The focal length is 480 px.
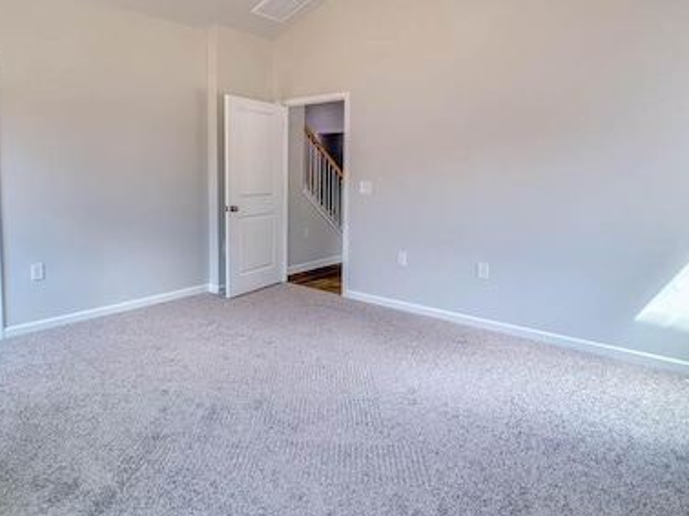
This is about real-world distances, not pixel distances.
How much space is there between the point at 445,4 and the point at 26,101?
10.8ft

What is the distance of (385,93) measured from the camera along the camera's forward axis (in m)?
4.17

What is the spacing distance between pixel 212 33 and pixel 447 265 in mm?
3012

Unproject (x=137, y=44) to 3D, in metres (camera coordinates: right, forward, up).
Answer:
(-1.78, 3.78, 1.83)

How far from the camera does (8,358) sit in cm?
309

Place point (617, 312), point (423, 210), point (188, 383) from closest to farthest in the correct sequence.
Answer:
1. point (188, 383)
2. point (617, 312)
3. point (423, 210)

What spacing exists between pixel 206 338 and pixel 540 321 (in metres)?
2.46

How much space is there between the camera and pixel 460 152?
12.7 feet

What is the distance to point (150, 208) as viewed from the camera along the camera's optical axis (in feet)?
13.7

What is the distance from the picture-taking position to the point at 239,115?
4402 millimetres

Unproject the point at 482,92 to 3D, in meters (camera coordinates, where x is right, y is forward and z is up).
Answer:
(1.04, 3.68, 1.30)

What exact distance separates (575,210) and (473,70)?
1.30 metres

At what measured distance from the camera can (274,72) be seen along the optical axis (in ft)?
16.0

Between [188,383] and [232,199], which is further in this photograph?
[232,199]

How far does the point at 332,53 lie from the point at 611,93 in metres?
2.41

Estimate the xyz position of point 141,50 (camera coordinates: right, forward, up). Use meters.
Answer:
(-1.76, 3.82, 1.80)

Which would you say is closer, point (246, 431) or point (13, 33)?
point (246, 431)

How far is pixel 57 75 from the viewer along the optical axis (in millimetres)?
3343

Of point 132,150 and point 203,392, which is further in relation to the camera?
point 132,150

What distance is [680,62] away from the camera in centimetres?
296

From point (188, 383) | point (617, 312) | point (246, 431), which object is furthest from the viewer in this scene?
point (617, 312)

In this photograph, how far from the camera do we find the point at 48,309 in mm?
3608

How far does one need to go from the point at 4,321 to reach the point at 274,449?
2.45 meters
